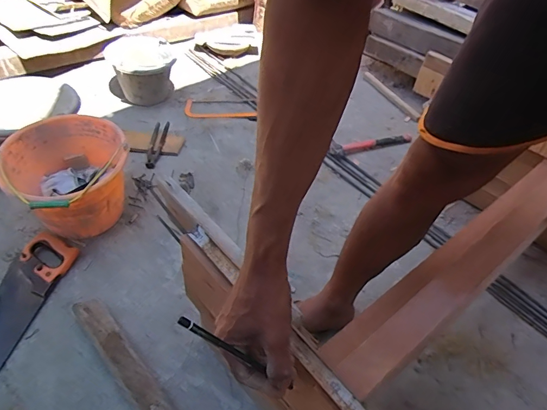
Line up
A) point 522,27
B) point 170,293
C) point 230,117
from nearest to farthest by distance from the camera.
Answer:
point 522,27 → point 170,293 → point 230,117

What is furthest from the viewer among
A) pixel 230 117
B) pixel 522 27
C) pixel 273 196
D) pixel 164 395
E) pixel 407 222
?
pixel 230 117

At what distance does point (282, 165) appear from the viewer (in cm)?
36.0

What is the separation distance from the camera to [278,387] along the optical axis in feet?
1.360

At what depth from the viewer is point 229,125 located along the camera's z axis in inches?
52.28

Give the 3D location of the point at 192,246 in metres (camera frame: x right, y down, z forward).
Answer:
(-0.119, 0.061, 0.574)

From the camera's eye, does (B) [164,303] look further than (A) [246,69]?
No

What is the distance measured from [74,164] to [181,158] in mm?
309

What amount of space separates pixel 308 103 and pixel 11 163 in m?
0.840

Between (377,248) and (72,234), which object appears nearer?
(377,248)

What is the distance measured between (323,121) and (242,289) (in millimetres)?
178

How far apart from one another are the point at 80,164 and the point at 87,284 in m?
0.330

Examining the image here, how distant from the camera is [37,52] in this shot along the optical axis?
4.369 feet

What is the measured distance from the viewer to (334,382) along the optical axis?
1.452 feet

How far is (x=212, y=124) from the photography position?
133.8cm

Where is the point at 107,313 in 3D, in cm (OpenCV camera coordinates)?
(-35.6, 23.3, 83.5)

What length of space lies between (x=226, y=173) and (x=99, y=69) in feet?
2.354

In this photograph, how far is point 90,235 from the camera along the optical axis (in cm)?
98.3

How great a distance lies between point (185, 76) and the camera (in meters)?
1.587

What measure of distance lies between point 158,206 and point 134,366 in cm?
45.1

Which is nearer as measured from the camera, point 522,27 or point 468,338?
point 522,27

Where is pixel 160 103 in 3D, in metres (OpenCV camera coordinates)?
(-0.402, -0.358, 1.387)

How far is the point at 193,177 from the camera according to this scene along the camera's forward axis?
116.1 centimetres
